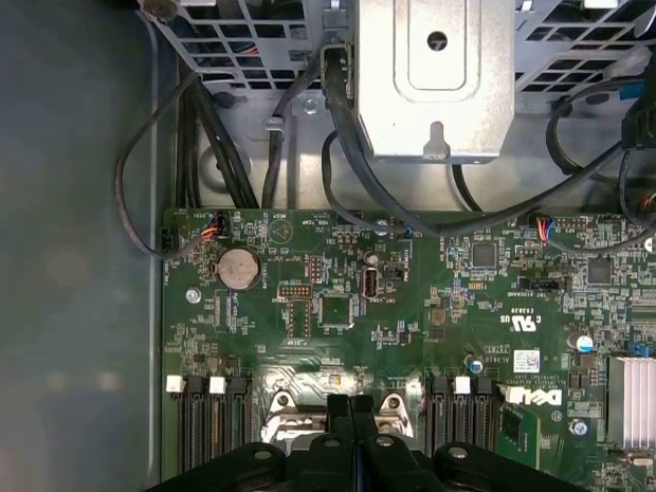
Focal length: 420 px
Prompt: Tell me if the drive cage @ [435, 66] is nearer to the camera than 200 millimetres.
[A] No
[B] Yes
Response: B

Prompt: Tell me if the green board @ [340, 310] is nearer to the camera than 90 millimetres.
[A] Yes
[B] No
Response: B

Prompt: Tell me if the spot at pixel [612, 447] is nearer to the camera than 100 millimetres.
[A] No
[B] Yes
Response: A

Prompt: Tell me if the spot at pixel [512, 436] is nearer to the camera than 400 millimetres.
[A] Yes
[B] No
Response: A

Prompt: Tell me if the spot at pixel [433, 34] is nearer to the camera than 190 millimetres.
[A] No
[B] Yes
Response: B

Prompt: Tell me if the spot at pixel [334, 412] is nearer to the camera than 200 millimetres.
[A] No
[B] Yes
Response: B

